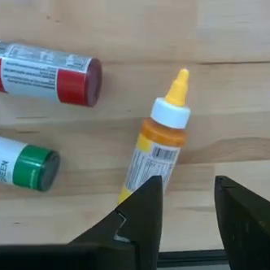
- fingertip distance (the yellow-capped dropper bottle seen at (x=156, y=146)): 0.083 meters
